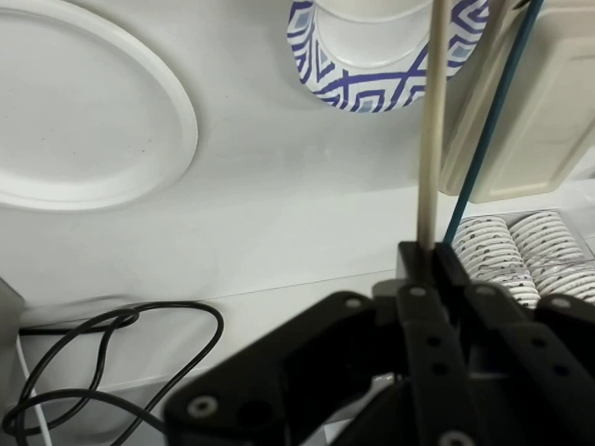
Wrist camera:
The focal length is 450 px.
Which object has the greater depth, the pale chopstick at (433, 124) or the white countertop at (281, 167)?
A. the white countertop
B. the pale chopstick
A. the white countertop
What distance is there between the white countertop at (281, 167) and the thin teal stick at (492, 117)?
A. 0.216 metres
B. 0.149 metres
A. 0.216 metres
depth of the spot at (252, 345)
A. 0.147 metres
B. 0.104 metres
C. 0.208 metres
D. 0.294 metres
B. 0.104 metres
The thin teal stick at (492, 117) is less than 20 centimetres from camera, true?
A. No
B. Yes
A. No
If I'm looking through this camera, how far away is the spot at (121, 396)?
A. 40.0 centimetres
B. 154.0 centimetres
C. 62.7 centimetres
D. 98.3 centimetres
C. 62.7 centimetres
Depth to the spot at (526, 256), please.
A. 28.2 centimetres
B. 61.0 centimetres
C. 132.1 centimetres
B. 61.0 centimetres
